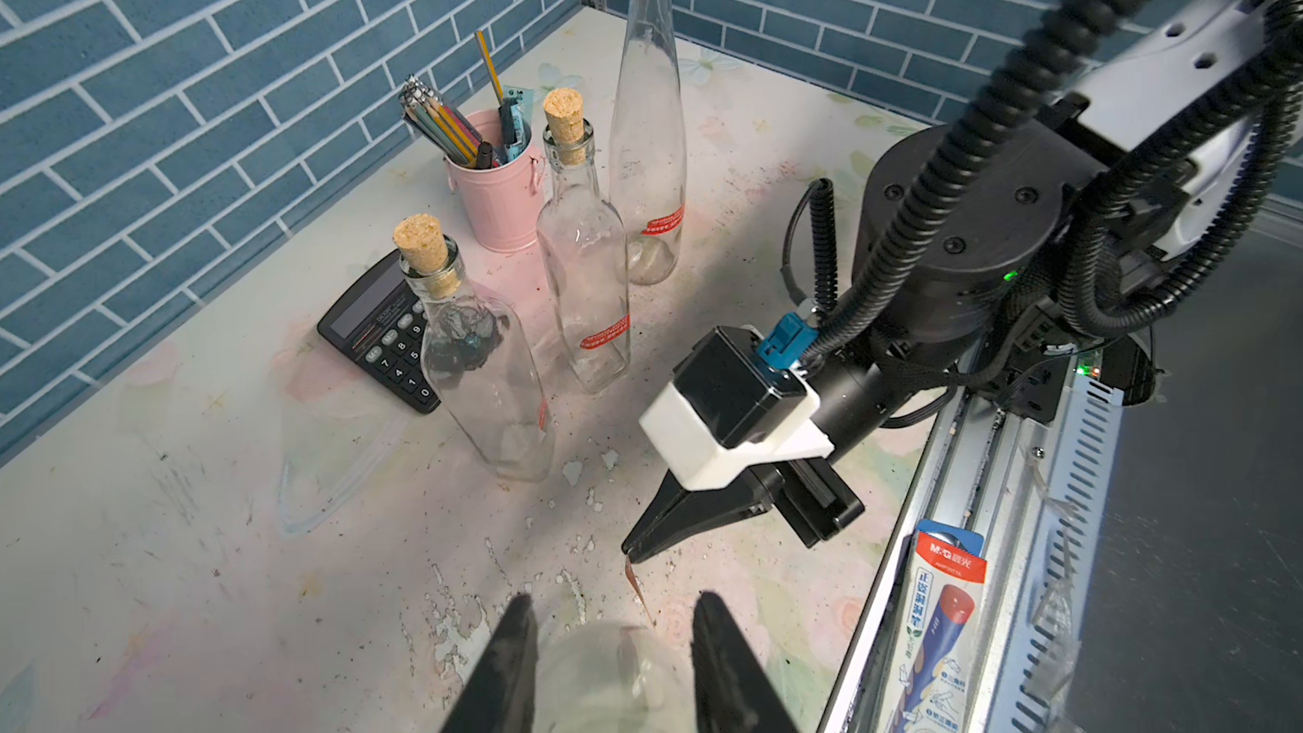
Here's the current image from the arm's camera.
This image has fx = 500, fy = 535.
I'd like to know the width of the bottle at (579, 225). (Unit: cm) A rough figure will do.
The bottle at (579, 225): about 6 cm.
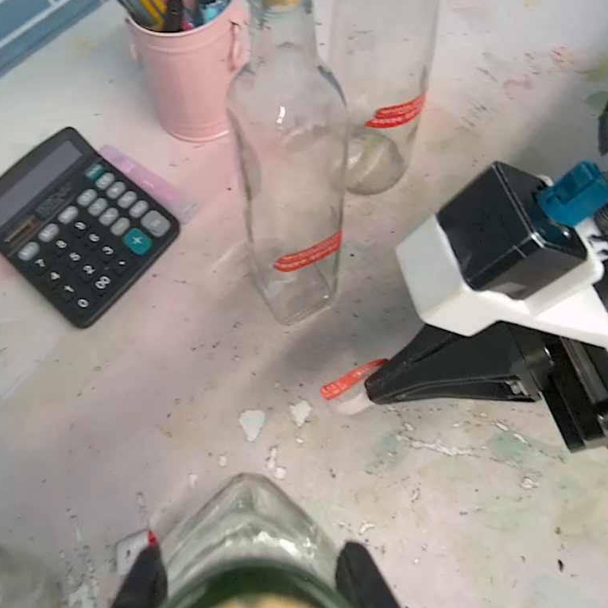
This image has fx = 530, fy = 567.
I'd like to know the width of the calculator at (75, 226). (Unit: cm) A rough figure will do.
The calculator at (75, 226): about 15 cm.
